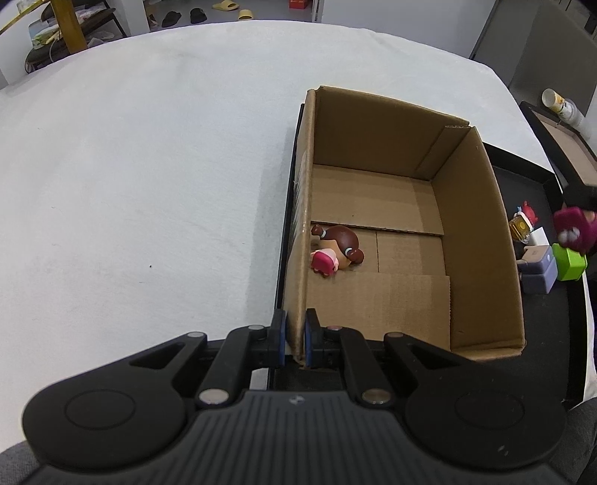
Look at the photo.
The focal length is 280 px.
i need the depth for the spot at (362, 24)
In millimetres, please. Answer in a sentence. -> The spot at (362, 24) appears at a camera distance of 1043 millimetres.
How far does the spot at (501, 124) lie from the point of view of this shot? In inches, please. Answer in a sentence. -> From the viewpoint of this photo, the spot at (501, 124) is 13.6 inches away.
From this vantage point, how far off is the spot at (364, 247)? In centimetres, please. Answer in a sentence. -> The distance from the camera to the spot at (364, 247) is 23.1 centimetres.
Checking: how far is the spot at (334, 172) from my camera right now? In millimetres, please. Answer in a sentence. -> In camera coordinates, the spot at (334, 172) has a depth of 254 millimetres.
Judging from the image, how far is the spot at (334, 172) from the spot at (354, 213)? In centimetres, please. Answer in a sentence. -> Between the spot at (334, 172) and the spot at (354, 213), the distance is 4.7 centimetres.
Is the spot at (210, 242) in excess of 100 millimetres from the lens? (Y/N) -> Y
